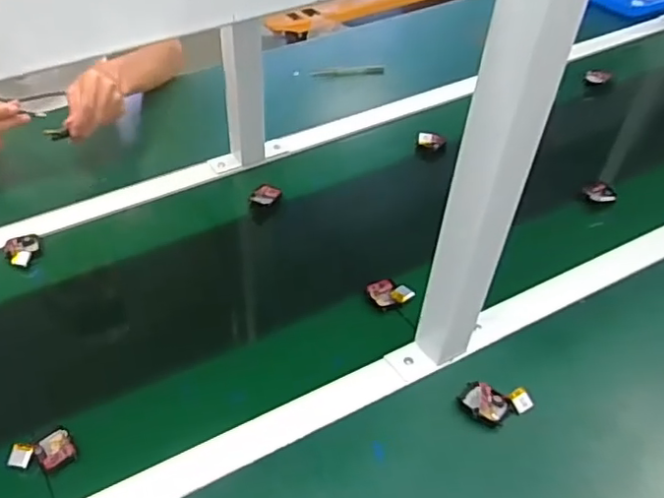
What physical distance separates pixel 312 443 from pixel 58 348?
74.8cm

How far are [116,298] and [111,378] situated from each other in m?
0.169

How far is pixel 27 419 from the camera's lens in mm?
1007

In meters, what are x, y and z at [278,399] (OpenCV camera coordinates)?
(-0.059, 0.162, 0.603)

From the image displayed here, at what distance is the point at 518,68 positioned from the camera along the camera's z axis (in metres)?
0.425

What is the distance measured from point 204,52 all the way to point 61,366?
0.639 meters

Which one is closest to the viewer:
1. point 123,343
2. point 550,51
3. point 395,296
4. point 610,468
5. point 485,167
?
point 550,51

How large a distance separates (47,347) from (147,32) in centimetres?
92.0

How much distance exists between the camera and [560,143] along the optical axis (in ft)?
4.988

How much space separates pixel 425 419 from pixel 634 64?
1.323m

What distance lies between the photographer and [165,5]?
0.985 feet

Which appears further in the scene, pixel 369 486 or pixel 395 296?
pixel 395 296

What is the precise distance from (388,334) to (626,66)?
4.104 ft

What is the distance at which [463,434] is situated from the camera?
0.544m

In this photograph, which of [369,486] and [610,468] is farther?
[610,468]

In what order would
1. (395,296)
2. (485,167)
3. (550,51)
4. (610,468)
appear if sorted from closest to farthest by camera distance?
(550,51), (485,167), (610,468), (395,296)

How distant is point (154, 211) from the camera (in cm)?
88.8

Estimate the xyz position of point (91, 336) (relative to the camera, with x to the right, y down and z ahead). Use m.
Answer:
(-0.484, 0.178, 1.118)

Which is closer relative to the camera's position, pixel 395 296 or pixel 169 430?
pixel 169 430

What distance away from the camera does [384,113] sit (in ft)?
3.082

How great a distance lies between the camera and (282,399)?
0.603 metres

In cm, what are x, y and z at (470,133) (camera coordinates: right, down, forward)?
(9.9, -8.0, 47.8)

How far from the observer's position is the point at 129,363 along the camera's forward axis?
1.185 meters
